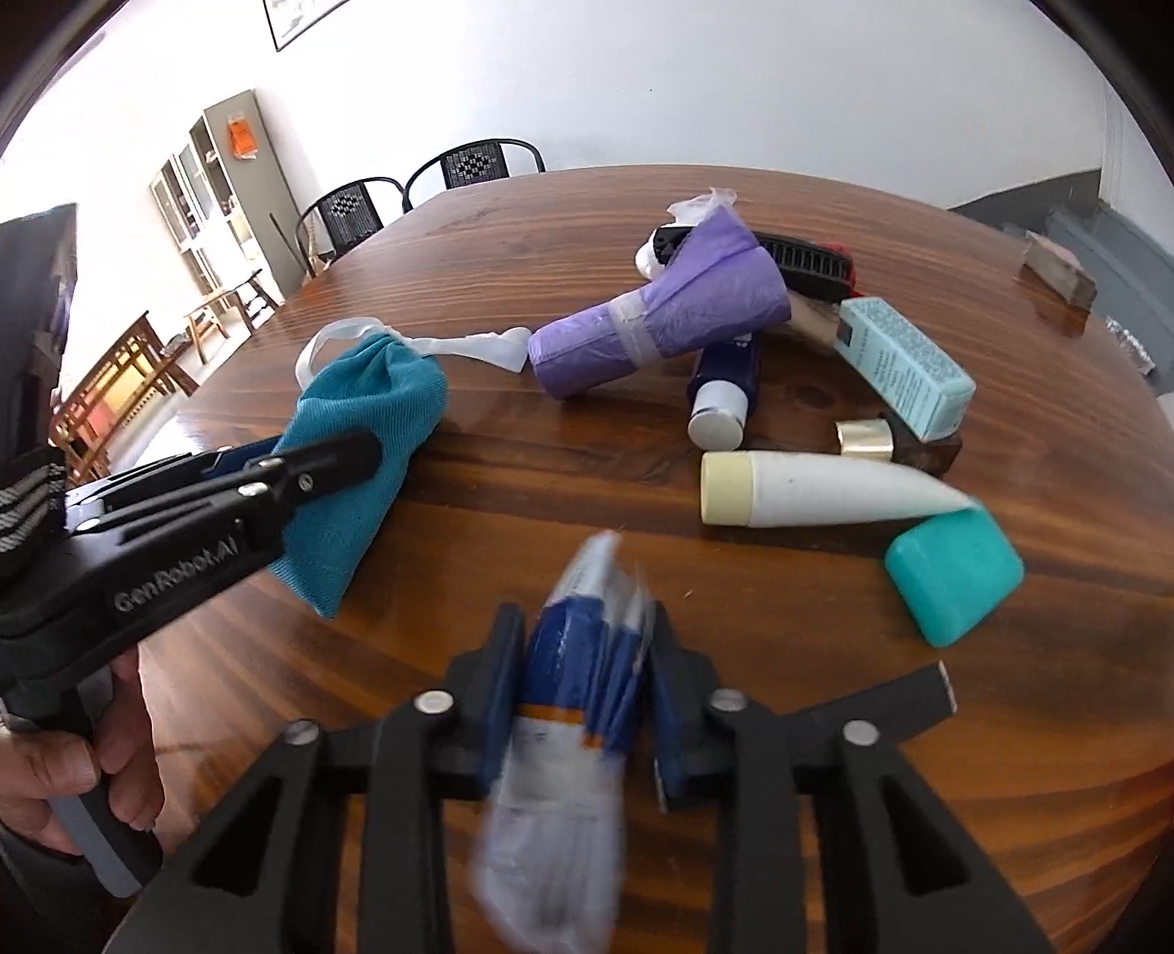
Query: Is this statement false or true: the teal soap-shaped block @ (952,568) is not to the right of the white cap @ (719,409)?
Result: False.
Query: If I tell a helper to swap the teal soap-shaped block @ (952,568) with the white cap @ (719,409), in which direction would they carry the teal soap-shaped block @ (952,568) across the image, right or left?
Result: Left.
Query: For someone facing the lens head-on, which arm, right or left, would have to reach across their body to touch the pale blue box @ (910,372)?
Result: Right.
